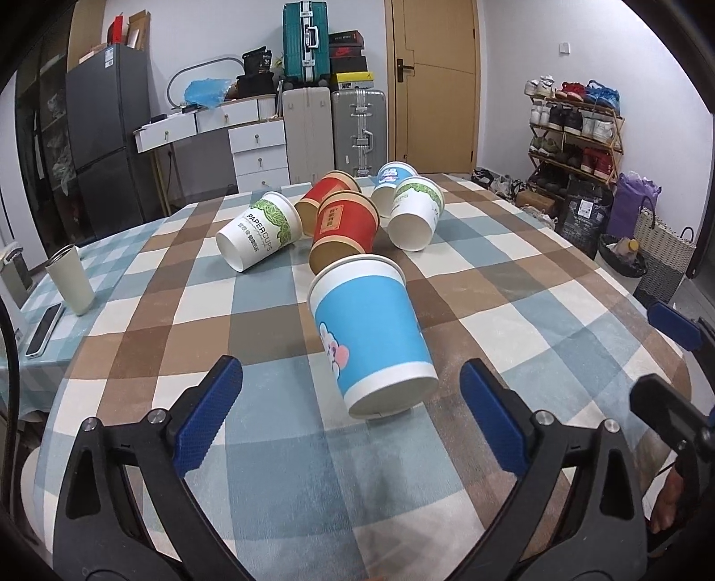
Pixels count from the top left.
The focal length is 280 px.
Query: Need depth of pixel 390,328 from the camera.
Result: 16.0 centimeters
Query: Range to pixel 223,217?
Result: 48.6 centimeters
Query: Which one is more in the foreground, pixel 491,181 or pixel 378,345?
Result: pixel 378,345
Query: Is pixel 245,428 nearer to the point the photo was taken from than pixel 203,204? Reply YES or NO.
Result: YES
